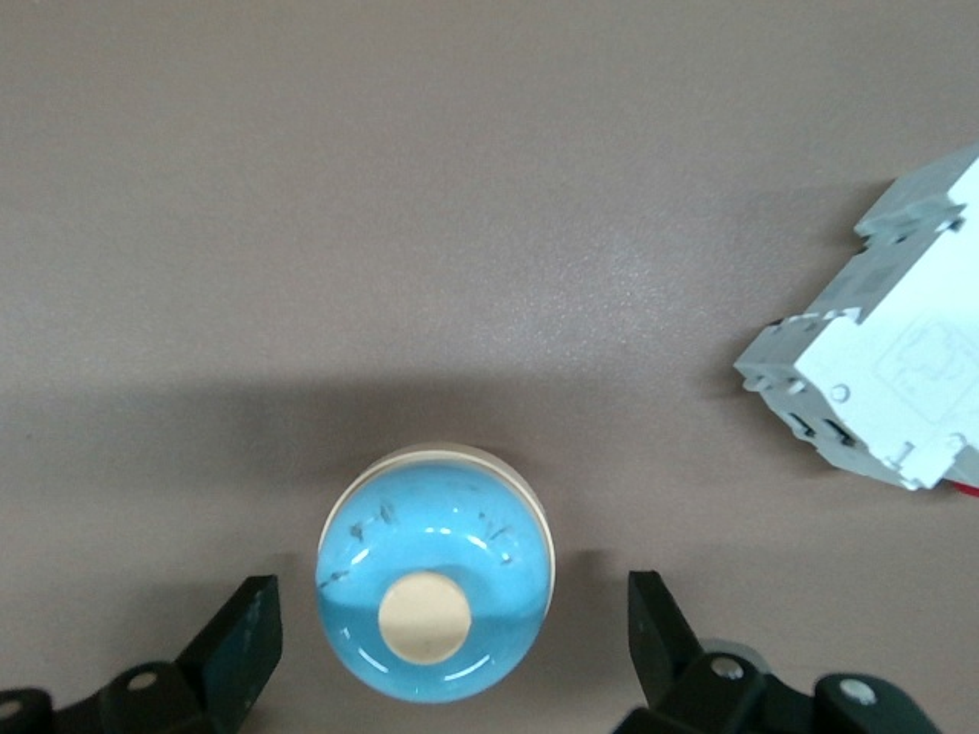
For someone facing the camera, would it be right to tell them the white ribbed breaker block at pixel (880, 383) is on their right compared to the glossy blue bell?
no
Rotate the picture so its right edge becomes the top. Is the glossy blue bell now below or above the white ribbed breaker block at pixel (880, 383)?
below
Reading the photo row by row from the top, which of the white ribbed breaker block at pixel (880, 383) or the glossy blue bell would you reach first?
the white ribbed breaker block
